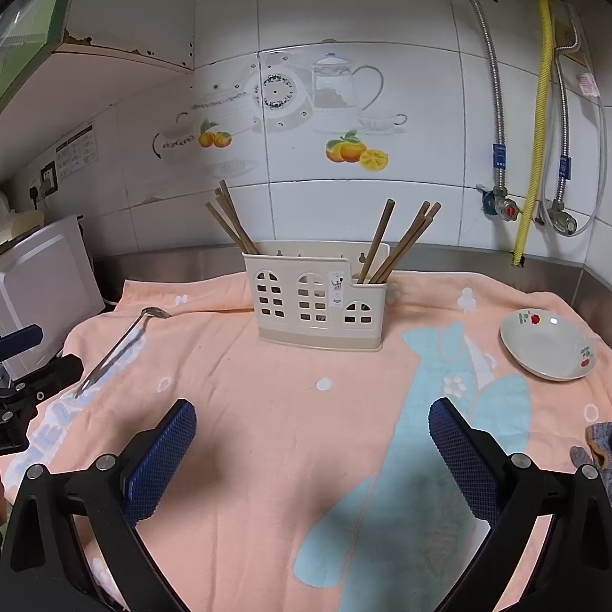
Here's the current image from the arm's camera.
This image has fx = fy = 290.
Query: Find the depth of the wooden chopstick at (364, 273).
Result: 13 inches.
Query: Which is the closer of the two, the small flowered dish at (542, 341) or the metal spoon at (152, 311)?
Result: The small flowered dish.
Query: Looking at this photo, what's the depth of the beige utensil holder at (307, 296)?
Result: 15 inches.
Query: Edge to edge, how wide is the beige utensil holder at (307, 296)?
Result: 7 inches.
